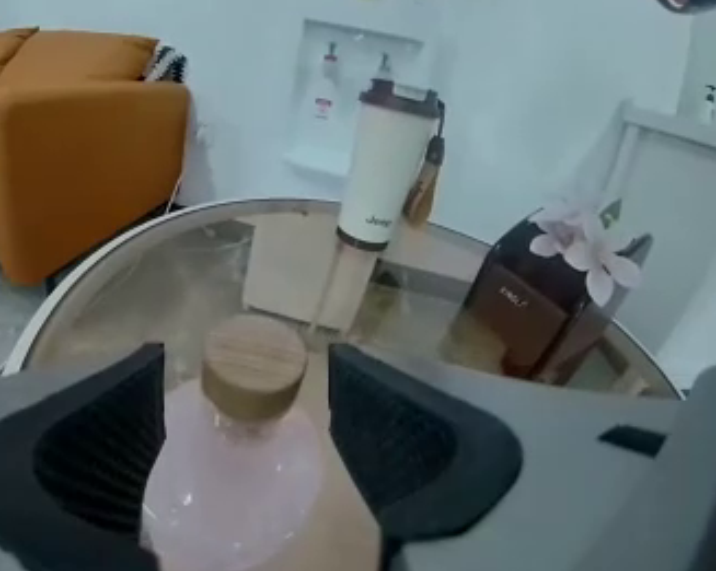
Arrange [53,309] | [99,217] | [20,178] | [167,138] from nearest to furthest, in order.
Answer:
[53,309] → [20,178] → [99,217] → [167,138]

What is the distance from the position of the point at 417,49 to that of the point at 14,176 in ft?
2.610

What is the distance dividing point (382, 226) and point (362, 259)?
0.160ft

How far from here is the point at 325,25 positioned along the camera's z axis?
19.85 inches

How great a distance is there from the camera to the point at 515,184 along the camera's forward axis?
1036 millimetres

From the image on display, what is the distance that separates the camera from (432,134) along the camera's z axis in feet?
1.109

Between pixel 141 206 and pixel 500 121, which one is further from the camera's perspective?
pixel 500 121

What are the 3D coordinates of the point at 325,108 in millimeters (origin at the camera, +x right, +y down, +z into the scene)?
(-53, -365, 623)

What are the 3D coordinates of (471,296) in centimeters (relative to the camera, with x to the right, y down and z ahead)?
(11.8, 1.4, 36.3)

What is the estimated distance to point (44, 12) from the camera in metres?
0.568

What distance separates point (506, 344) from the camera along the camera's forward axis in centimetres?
33.0

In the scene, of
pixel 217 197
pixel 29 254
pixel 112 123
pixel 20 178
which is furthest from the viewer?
pixel 217 197

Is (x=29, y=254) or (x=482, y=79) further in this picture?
(x=482, y=79)

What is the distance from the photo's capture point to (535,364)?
1.013 feet

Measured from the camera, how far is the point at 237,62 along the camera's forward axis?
78.2 cm

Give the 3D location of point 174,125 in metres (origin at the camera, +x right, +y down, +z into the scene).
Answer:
(-0.542, -0.469, 0.802)

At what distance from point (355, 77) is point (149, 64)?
0.658m

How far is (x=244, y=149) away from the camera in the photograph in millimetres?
942

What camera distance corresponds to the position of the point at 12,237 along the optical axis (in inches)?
15.41

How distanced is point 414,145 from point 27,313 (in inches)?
36.17

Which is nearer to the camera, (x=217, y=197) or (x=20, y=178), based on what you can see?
(x=20, y=178)

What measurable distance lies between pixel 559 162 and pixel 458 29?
1.719 feet

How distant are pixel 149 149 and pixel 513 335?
0.908 meters
